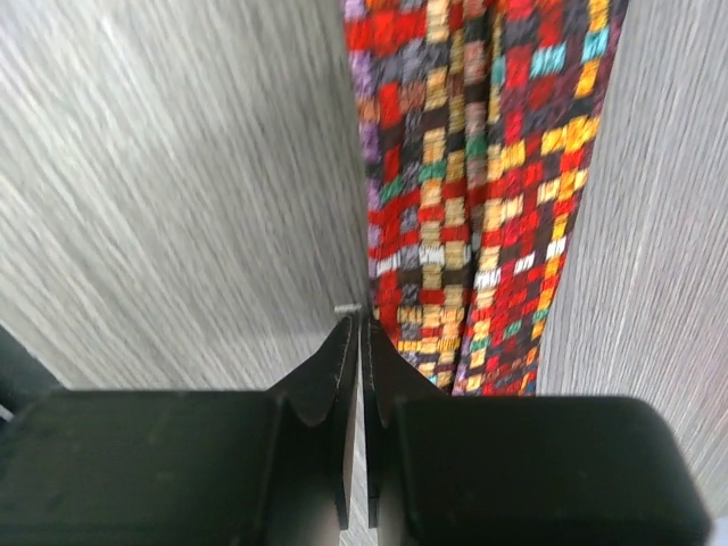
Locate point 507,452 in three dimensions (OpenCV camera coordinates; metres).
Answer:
(0.010, 0.013, 0.031)

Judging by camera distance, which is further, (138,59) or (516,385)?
(516,385)

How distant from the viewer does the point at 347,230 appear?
12.8 centimetres

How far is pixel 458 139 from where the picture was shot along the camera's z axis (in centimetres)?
10.6

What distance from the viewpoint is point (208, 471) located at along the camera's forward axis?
0.034 m

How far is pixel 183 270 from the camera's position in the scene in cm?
12.6

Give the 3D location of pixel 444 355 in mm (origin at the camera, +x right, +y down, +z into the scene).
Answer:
(26, 28, 150)

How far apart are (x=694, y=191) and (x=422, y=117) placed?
10.4 cm

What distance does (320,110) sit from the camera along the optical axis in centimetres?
10.6

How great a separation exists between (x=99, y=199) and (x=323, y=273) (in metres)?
0.062

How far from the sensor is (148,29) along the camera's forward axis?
3.51 inches

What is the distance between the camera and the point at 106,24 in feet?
0.287

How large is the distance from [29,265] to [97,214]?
1.00 inches

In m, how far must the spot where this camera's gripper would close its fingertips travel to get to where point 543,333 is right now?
0.077

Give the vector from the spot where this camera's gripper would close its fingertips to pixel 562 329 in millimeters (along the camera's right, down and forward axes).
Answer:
(81, 4, 26)

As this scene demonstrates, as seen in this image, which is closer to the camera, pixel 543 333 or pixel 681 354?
pixel 543 333

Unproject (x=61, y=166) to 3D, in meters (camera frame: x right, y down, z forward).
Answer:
(-0.071, -0.025, 0.102)

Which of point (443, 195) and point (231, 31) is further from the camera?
point (443, 195)

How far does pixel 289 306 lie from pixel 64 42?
0.086 meters

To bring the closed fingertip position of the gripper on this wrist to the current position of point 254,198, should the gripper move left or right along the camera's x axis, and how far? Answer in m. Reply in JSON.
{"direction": "left", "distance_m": 0.026}

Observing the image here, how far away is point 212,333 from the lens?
0.469 ft

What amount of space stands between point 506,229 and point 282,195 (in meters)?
0.060

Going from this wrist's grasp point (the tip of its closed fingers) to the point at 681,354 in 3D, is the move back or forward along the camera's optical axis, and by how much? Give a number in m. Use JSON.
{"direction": "forward", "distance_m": 0.054}

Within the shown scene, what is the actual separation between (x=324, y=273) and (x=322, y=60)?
0.061 m

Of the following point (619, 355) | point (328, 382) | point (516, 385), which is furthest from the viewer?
point (619, 355)

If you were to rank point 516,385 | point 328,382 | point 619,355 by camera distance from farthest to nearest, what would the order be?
point 619,355 → point 516,385 → point 328,382

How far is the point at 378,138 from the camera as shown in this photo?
9.9 cm
